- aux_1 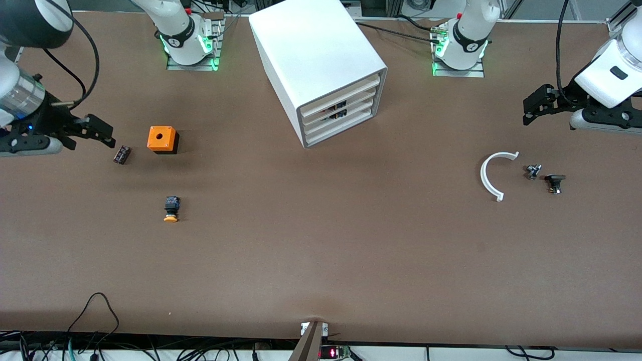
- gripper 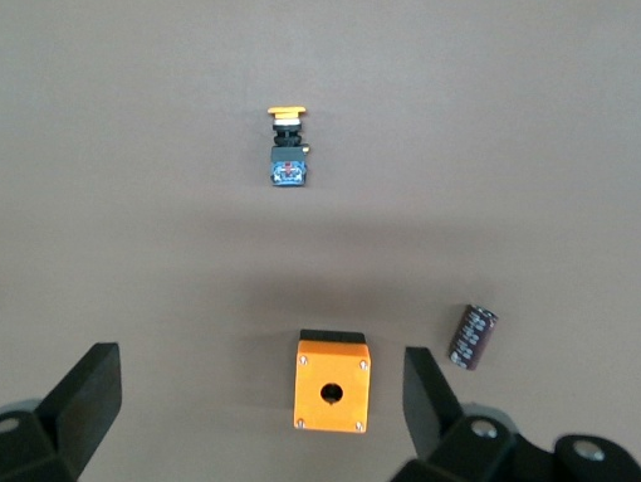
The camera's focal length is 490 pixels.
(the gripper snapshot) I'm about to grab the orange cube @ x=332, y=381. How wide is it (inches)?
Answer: Around 2.9 inches.
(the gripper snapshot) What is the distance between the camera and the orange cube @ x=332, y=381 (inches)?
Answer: Around 18.6 inches.
